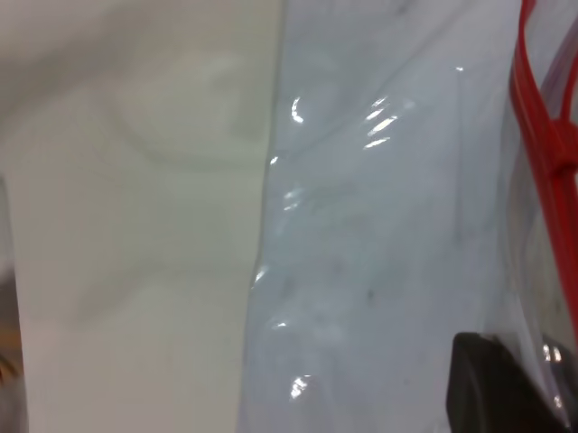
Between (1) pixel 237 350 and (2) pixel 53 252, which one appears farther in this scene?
(2) pixel 53 252

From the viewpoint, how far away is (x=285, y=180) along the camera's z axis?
1.033 feet

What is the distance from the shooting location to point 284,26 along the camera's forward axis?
0.355 metres

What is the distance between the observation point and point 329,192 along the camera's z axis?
310mm

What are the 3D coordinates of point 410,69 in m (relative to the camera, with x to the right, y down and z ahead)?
(0.071, -0.086, 0.311)

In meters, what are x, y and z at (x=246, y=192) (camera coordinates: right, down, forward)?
(-0.022, -0.017, 0.318)

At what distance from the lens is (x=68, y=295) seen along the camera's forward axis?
35.8 centimetres

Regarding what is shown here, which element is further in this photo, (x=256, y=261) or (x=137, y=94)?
(x=137, y=94)

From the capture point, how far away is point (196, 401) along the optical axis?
0.283m

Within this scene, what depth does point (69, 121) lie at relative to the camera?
427mm

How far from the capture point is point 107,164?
387 millimetres

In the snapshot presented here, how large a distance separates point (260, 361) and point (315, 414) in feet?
0.125

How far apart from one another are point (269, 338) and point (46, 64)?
322 mm

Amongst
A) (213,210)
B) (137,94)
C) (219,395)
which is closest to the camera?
(219,395)

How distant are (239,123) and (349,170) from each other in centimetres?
7.9

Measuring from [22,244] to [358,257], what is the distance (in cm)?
25.2

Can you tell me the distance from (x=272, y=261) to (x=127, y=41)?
0.234 m

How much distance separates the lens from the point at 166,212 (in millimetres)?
344

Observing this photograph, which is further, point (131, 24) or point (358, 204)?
point (131, 24)

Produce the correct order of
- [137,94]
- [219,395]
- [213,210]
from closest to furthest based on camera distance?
[219,395] < [213,210] < [137,94]

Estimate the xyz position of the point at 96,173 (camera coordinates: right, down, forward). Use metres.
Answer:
(-0.133, -0.034, 0.390)

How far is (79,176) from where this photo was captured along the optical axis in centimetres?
39.8

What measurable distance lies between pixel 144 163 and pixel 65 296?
101 mm
